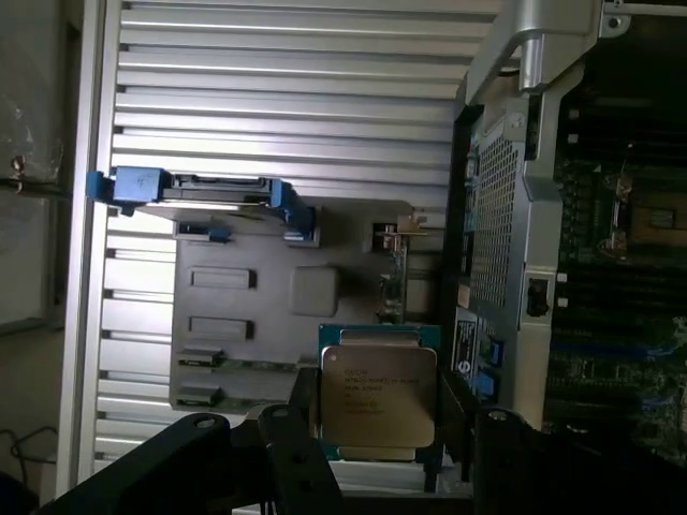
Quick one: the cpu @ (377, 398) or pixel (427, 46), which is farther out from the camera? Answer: Looks like pixel (427, 46).
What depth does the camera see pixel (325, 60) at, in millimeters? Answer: That's 393 mm.
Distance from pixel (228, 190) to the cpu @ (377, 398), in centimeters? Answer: Somewhere around 15.5 cm.
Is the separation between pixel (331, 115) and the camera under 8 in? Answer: No.
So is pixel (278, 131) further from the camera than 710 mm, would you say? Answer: No.
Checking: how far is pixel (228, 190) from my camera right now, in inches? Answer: That's 9.6 in.
